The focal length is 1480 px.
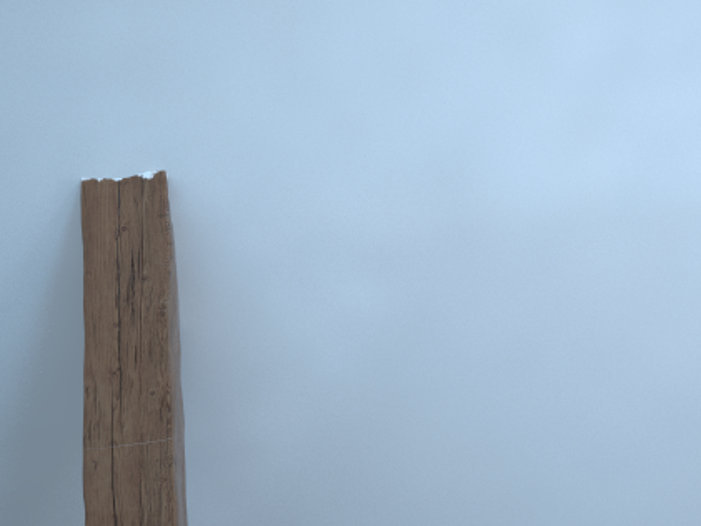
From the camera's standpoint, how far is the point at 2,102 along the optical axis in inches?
104

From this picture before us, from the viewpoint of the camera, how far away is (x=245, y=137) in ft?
8.75

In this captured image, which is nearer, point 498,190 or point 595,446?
point 498,190

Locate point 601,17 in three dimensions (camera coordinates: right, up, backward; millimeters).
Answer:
(446, 437, -2594)

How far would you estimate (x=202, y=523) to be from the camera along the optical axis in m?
2.93

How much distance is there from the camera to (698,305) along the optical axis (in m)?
2.79

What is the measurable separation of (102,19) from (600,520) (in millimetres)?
1363

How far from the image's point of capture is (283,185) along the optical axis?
2.70m

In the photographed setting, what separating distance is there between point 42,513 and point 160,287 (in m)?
0.58

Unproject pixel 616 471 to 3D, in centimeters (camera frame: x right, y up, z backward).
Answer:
(53, -42, -291)

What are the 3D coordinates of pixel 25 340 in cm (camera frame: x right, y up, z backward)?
(-59, -14, -280)

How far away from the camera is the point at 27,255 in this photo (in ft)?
8.99

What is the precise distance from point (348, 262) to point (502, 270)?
0.29 m

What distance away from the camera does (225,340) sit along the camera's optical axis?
2.80 m

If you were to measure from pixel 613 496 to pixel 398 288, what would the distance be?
63cm

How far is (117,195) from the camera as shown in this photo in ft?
8.81

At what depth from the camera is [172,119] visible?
265 centimetres

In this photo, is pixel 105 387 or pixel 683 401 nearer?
pixel 105 387

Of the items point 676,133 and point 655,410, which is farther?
point 655,410

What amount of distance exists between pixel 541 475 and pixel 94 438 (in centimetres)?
88

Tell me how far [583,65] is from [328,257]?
584mm
